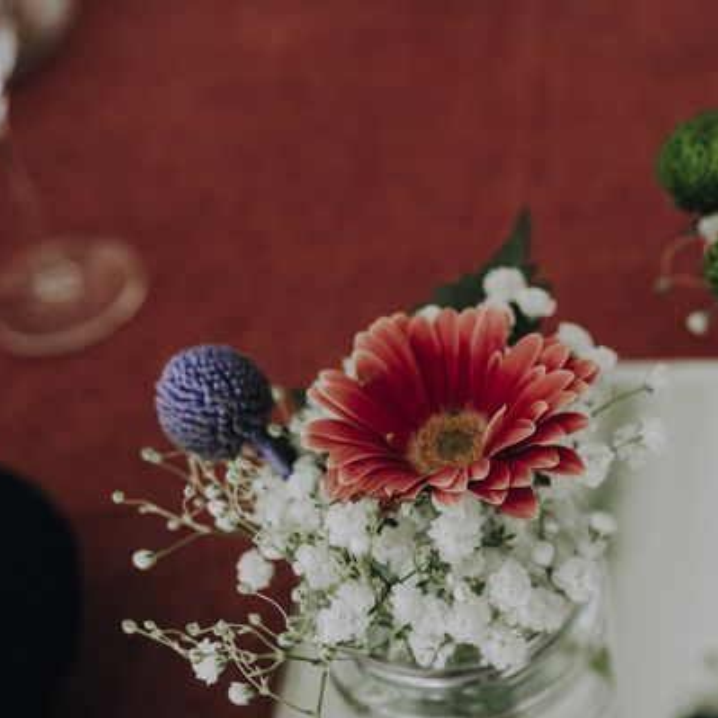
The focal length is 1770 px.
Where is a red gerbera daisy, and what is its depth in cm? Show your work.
Pixel: (448, 412)
Opposite edges: (305, 427), (585, 387)
Size in the image = √((585 - 305)² + (427 - 387)²) = 283 px
True size ≈ 7.5 cm
Depth = focal length × true size / size in the image = 1770 × 7.5 / 283 = 46.9 cm
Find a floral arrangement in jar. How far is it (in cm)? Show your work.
Pixel: (400, 488)
Opposite edges: (125, 623), (664, 375)
Size in the image = √((664 - 125)² + (623 - 375)²) = 593 px
True size ≈ 16.1 cm
Depth = focal length × true size / size in the image = 1770 × 16.1 / 593 = 48.1 cm
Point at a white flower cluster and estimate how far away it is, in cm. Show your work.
Pixel: (429, 549)
Opposite edges: (141, 564), (663, 445)
Size in the image = √((663 - 141)² + (564 - 445)²) = 535 px
True size ≈ 14.4 cm
Depth = focal length × true size / size in the image = 1770 × 14.4 / 535 = 47.6 cm
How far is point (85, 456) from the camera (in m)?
0.825
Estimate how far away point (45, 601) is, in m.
0.677
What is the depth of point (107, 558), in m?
0.766
